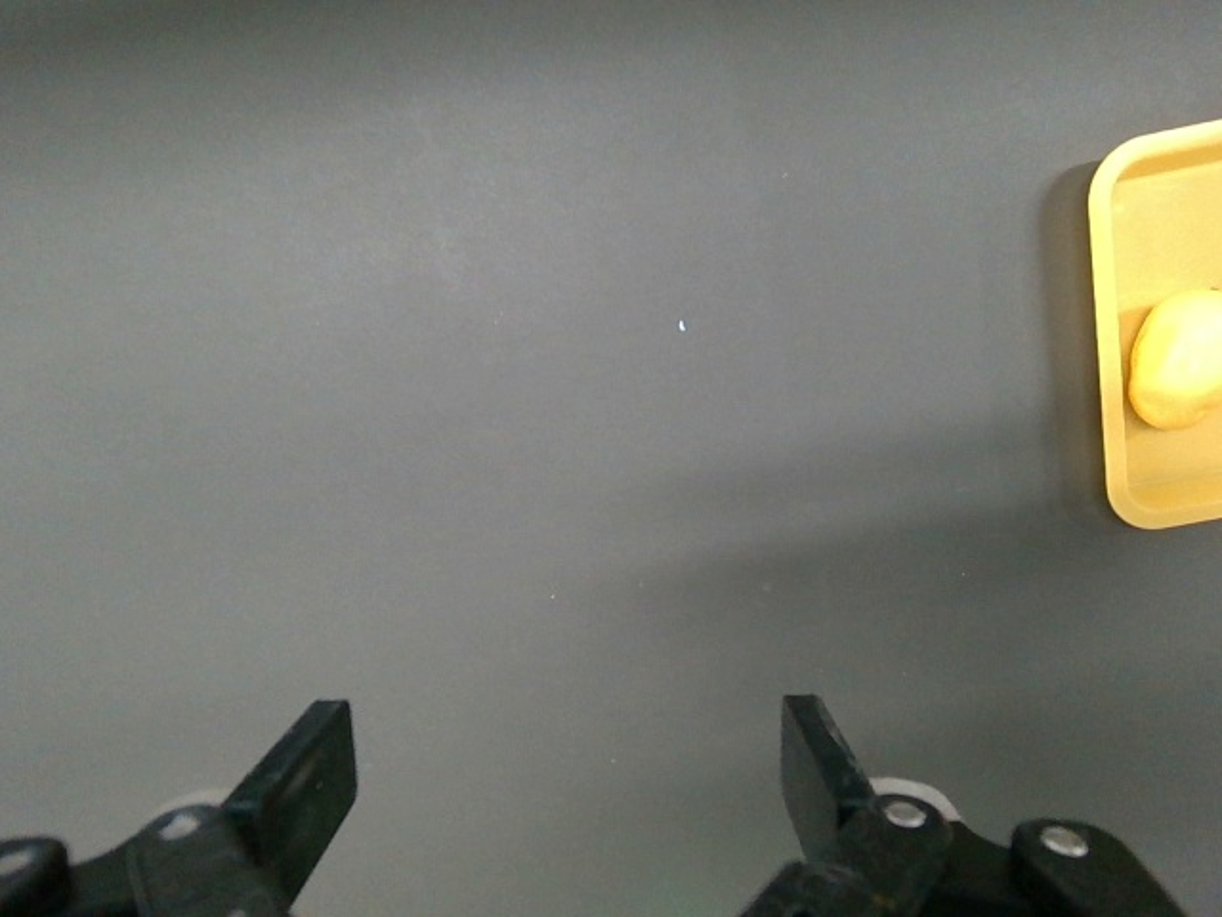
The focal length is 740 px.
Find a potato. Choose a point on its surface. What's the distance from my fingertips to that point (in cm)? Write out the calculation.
Where the fingertips would meet: pixel (570, 746), depth ≈ 16.4 cm
Potato: pixel (1177, 363), depth ≈ 47.8 cm
Forward = object depth − fingertip depth = 47.8 − 16.4 = 31.4 cm
Right of the fingertips ≈ 37.6 cm
Down from the fingertips ≈ -12.9 cm
Straight-line distance = √(forward² + right² + down²) = √(31.4² + 37.6² + (-12.9)²) = 50.7 cm
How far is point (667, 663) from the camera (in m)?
0.57
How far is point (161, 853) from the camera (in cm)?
9.9
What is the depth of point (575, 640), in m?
0.57
